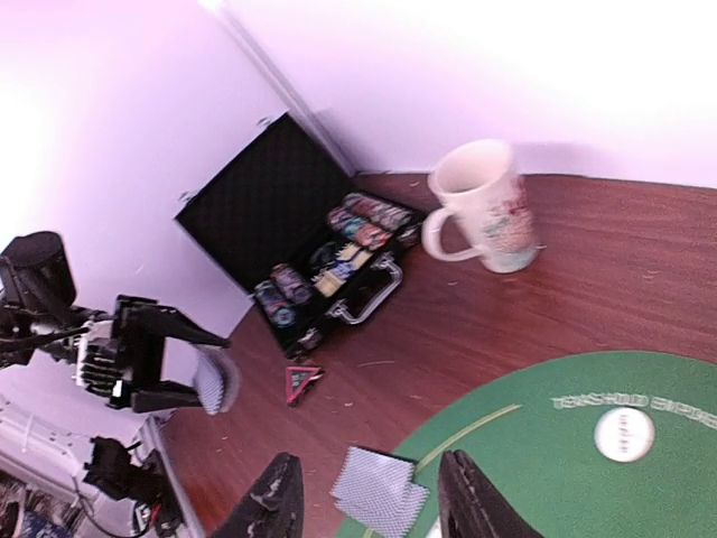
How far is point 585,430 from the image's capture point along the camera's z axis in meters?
0.27

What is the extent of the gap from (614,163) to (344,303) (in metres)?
0.42

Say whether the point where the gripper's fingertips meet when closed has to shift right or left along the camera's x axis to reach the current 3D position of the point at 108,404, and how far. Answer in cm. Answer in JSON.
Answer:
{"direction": "left", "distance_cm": 22.1}

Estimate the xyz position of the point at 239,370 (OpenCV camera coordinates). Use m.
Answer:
(-0.216, 0.182, 0.622)

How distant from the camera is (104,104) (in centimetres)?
54.3

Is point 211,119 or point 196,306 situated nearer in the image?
point 211,119

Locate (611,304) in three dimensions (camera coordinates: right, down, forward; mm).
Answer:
(252, 39, 331)

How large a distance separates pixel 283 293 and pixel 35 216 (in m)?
0.49

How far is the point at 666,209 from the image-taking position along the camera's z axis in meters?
0.35

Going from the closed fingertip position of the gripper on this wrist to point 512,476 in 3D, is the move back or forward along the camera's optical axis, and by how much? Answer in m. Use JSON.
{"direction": "forward", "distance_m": 0.191}

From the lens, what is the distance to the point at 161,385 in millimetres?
307

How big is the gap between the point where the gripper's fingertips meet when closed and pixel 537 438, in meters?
0.27

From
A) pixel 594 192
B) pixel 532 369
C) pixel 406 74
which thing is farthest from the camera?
pixel 406 74

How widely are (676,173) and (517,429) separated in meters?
0.36

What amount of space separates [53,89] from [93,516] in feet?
2.88

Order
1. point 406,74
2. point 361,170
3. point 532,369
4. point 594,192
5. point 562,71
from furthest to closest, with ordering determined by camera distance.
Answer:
point 361,170 > point 406,74 > point 594,192 > point 562,71 > point 532,369

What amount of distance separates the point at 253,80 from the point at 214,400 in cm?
67.6

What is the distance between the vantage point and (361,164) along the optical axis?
84.4cm

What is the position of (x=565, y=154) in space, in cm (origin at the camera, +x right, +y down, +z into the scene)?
(27.9, -15.5, 46.2)

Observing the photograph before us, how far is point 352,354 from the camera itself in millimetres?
500

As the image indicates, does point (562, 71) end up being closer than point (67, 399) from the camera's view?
Yes

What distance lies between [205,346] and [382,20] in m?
0.48

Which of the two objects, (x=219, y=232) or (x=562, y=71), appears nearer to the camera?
(x=562, y=71)

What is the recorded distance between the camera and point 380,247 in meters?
0.55

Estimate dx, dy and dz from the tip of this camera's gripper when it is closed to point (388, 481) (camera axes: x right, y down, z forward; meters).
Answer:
(0.023, 0.163, 0.250)

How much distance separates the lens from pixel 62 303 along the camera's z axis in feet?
0.85

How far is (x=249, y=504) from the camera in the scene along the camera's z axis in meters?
0.07
